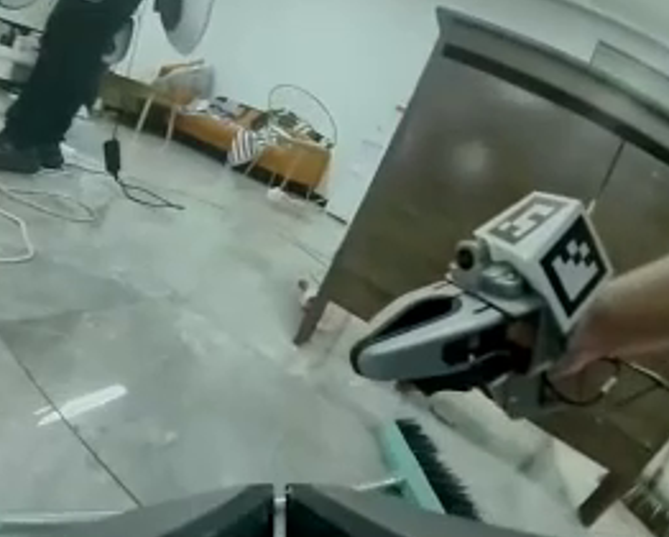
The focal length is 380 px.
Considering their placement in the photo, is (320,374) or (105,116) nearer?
(320,374)

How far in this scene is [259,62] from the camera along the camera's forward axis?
13.174ft

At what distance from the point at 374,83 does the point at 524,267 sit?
12.667 feet

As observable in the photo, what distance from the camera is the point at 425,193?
28.94 inches

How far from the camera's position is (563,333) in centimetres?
24.9

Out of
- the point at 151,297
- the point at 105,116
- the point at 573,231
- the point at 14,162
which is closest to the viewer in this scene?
the point at 573,231

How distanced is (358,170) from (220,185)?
1.396 meters

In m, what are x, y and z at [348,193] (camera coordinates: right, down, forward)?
(0.131, -0.671, 3.439)

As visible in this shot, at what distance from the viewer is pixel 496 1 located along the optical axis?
317.1 centimetres

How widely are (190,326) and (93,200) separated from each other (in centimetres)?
69.3

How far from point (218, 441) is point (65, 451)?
198mm

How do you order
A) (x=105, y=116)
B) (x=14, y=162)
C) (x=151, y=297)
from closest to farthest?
(x=151, y=297) < (x=14, y=162) < (x=105, y=116)

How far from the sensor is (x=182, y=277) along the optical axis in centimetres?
88.0

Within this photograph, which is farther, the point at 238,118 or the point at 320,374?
the point at 238,118

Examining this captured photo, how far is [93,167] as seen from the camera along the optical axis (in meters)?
1.444

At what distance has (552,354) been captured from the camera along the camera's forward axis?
0.835ft

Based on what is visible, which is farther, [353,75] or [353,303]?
[353,75]

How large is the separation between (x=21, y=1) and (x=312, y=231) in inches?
113.51

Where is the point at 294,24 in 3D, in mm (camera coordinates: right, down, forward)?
(-366, -2656, 3835)

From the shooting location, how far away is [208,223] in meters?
1.426

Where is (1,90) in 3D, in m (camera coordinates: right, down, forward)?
(-2.889, -1.653, 2.538)

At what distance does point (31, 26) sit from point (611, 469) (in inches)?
187.88

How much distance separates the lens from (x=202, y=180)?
2.272 meters
